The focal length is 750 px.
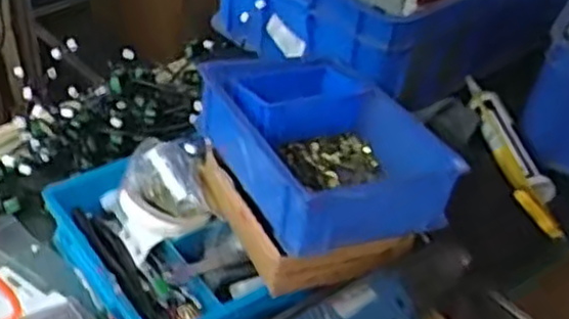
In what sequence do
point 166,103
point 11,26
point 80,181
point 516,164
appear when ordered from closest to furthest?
point 80,181, point 516,164, point 166,103, point 11,26

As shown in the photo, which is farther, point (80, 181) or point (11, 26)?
point (11, 26)

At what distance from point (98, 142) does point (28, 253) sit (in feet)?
0.68

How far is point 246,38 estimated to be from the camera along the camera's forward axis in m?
1.25

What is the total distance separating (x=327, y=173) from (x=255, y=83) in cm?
14.4

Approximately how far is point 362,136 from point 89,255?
1.181ft

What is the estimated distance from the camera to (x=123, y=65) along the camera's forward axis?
1.12 m

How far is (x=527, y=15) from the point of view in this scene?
43.77 inches

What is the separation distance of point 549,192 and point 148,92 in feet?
1.93

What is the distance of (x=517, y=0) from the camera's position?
112.6 centimetres

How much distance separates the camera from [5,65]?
1906mm

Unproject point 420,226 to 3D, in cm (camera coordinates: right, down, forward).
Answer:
(14.9, 7.4, 82.7)

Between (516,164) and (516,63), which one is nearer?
(516,164)

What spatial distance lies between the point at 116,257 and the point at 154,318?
90 millimetres

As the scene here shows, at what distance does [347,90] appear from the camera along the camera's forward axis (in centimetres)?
95.7

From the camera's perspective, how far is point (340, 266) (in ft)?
2.54

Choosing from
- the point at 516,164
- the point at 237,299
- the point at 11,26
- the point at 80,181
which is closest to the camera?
the point at 237,299

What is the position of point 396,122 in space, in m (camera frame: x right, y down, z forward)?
(0.131, -0.043, 0.885)

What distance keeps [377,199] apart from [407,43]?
314 millimetres

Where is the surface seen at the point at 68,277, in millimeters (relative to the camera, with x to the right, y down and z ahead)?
(-268, 146, 909)

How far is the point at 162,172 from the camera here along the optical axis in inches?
36.10

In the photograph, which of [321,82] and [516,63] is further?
[516,63]

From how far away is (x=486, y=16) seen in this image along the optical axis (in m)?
1.18
